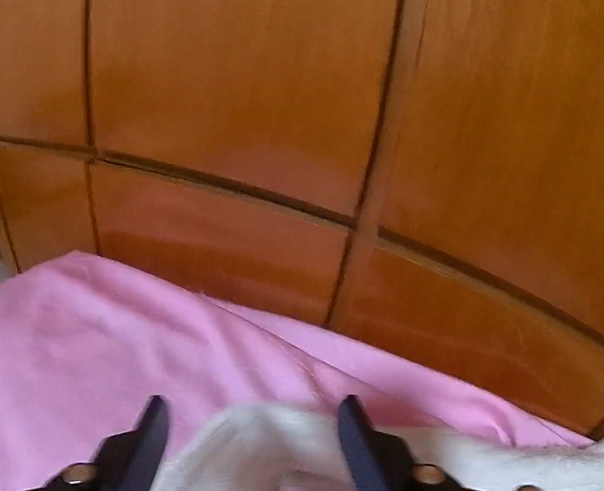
point (521,279) depth estimate: 309 mm.
more distant: point (428,388) or point (205,257): Point (205,257).
camera range to point (67,300): 317 mm.
point (393,30) depth: 247 mm.
straight-line distance point (393,30) to point (428,388): 299 mm.
depth reading for point (362,186): 325 mm.
camera-to-point (97,124) distance: 372 mm.
point (521,279) → point (362,186) length: 176 mm.
